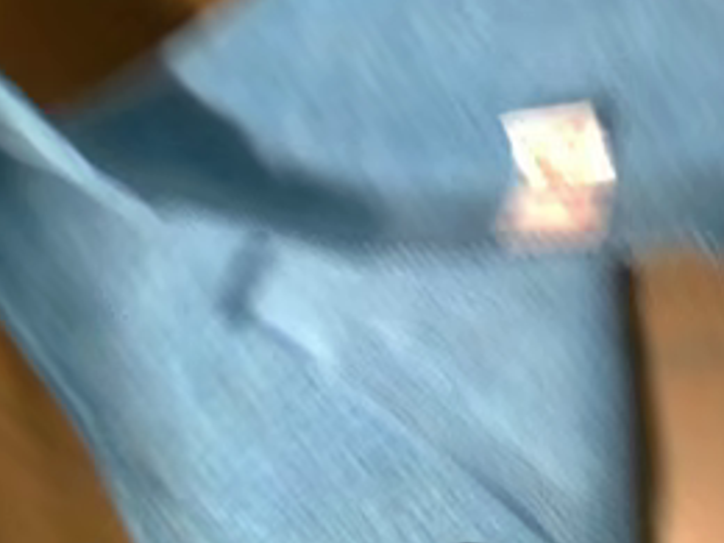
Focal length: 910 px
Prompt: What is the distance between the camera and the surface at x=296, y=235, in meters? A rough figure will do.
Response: 0.27 m from the camera.

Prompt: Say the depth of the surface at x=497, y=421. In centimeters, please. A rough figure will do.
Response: The camera is 23 cm from the surface at x=497, y=421.

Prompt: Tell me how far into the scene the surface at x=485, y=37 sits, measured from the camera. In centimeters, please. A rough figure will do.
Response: Roughly 24 cm from the viewpoint.

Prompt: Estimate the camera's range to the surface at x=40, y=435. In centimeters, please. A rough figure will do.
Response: 35 cm.

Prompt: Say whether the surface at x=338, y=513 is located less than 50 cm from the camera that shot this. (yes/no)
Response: yes

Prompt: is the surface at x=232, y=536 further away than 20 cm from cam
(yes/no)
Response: yes

